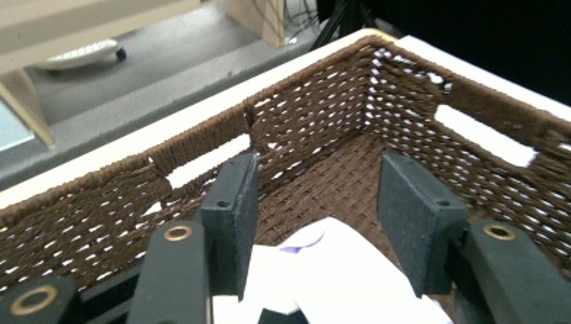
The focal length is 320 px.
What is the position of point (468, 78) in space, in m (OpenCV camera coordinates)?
(0.145, -0.067, 0.249)

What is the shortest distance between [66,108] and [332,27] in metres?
1.265

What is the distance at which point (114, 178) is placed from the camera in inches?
8.71

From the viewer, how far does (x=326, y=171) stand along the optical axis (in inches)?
13.44

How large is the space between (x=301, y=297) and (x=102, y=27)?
4.446ft

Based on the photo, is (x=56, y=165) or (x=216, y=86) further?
(x=216, y=86)

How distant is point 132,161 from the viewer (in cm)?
22.3

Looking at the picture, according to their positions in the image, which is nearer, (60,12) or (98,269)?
(98,269)

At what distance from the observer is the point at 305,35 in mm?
1761

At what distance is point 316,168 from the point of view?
0.345 m

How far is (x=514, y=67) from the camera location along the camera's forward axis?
1.111 metres

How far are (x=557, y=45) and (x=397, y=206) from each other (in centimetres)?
126.7

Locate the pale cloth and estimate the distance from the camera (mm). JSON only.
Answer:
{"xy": [346, 276], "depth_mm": 233}

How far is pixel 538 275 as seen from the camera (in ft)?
0.178

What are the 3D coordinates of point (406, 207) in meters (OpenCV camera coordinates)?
(0.032, 0.012, 0.084)

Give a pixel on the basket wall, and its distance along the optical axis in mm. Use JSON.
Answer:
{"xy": [305, 117], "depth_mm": 305}

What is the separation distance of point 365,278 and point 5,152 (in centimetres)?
160.7

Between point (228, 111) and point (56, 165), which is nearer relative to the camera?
point (228, 111)

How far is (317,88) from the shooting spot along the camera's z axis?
293mm
